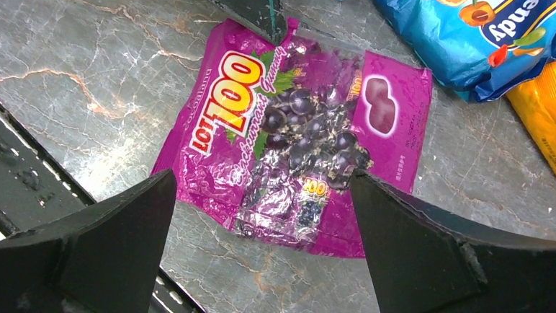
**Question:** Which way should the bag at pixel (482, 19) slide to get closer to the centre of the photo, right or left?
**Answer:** left

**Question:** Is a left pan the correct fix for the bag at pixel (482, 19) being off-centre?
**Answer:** no

